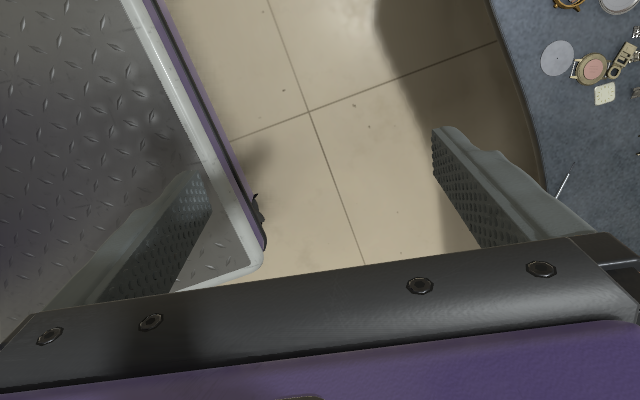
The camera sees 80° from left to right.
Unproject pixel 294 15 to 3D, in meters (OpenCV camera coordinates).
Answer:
(-0.041, -0.297, 0.617)

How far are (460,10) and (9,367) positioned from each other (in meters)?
0.714

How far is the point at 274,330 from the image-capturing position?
0.212 ft

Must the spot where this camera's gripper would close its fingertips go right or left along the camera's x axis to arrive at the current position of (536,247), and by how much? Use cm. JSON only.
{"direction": "right", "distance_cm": 4.2}

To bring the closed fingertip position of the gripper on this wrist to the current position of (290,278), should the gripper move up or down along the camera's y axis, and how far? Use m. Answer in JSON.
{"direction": "down", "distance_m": 0.029}

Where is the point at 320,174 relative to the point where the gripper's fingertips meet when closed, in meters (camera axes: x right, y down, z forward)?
(0.003, -0.034, 0.531)

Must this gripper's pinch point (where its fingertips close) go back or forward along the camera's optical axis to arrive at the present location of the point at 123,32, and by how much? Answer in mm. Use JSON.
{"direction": "forward", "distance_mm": 257}

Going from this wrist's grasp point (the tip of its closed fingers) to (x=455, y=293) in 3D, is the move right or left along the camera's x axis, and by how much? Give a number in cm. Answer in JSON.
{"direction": "right", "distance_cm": 2.5}

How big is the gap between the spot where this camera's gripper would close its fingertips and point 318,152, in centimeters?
52.1

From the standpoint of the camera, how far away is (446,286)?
0.066 m

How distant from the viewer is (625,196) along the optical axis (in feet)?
1.513

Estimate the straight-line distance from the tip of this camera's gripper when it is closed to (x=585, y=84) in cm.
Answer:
37.5

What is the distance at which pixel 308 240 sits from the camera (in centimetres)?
76.5

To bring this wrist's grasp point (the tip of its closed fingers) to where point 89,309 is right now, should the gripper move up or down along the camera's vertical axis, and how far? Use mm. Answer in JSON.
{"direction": "down", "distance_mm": 36}

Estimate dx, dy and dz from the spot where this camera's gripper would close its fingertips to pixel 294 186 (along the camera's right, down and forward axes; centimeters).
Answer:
(-4.6, -1.2, 53.7)

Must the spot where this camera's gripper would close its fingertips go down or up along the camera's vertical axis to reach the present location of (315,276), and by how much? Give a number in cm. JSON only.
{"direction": "down", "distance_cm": 2.8}

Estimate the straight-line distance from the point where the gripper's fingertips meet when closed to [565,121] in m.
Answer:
0.370

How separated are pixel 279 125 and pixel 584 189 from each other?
1.516 feet

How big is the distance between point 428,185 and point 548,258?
27.17 inches

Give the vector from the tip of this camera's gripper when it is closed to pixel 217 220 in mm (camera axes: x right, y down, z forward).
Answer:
(-141, 42, 348)
